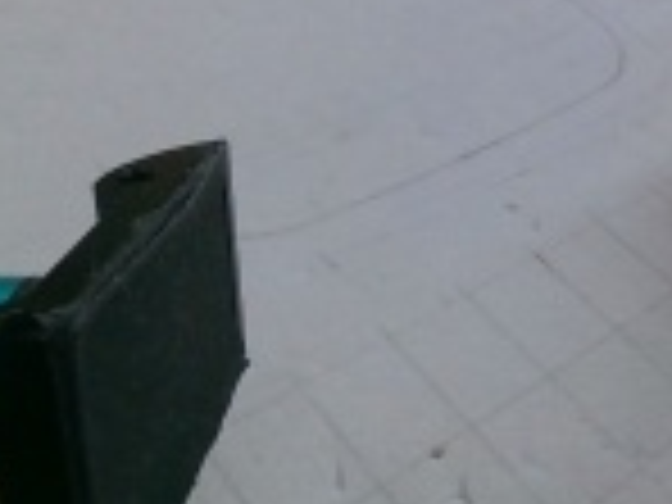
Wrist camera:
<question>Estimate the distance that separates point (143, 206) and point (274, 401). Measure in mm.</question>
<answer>94</answer>
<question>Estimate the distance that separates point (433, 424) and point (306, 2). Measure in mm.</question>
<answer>137</answer>
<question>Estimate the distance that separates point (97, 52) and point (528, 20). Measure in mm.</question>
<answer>116</answer>
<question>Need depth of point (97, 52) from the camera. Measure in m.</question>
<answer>0.246</answer>
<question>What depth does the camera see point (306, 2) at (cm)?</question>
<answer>26.8</answer>
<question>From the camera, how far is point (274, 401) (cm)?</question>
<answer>17.8</answer>
